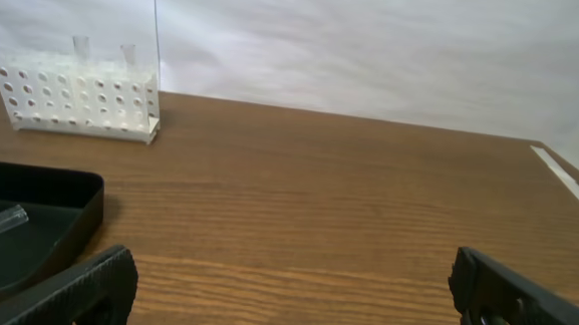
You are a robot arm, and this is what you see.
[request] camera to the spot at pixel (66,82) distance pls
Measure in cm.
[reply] Roughly 40.5 cm
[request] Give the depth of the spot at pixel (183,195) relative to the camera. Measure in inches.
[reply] Roughly 14.7 in
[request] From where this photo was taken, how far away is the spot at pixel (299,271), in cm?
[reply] Roughly 30.6 cm
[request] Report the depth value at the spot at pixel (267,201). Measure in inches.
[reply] Roughly 15.2 in
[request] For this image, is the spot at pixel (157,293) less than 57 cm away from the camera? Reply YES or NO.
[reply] YES
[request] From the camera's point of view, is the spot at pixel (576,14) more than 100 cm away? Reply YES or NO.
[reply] NO
